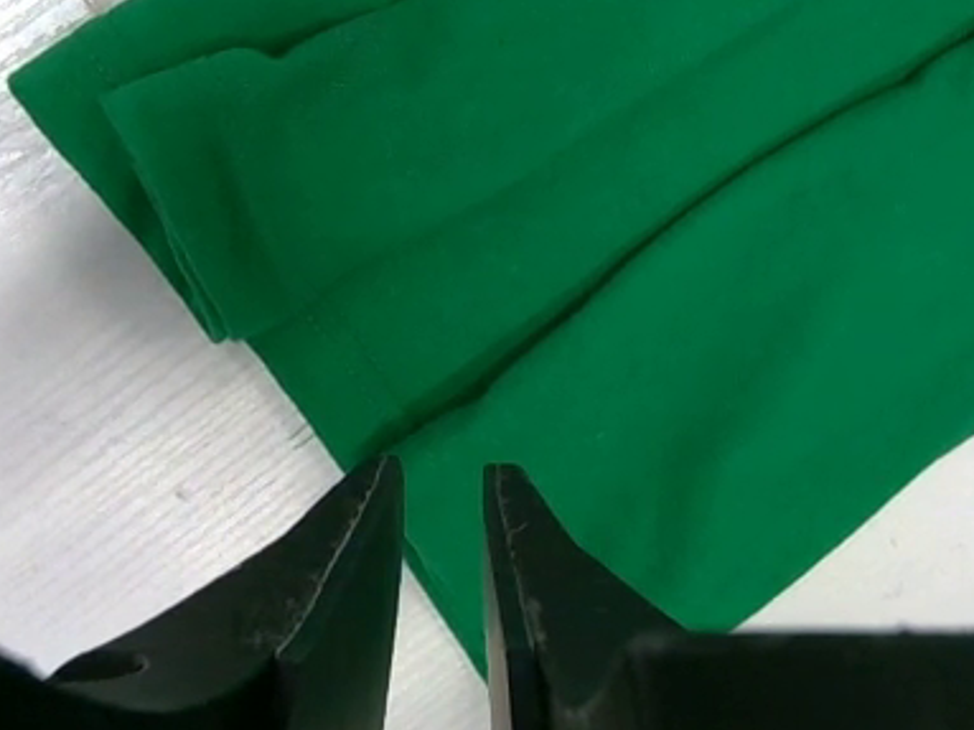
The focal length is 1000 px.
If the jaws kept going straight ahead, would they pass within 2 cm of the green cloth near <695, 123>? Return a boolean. false
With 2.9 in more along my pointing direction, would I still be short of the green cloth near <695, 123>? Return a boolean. true
